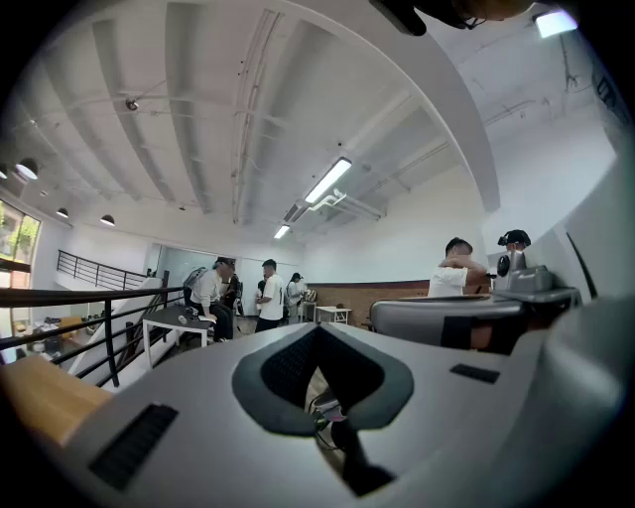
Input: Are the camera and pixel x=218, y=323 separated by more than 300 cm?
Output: No
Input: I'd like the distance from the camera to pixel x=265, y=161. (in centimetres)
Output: Approx. 236.7 cm
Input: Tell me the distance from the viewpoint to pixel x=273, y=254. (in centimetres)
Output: Approx. 533.8 cm
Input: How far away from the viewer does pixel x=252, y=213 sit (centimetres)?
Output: Approx. 438.6 cm
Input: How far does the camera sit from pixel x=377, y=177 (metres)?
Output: Approx. 2.287 m
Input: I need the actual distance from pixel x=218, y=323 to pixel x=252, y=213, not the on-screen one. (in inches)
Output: Approx. 137.0 in
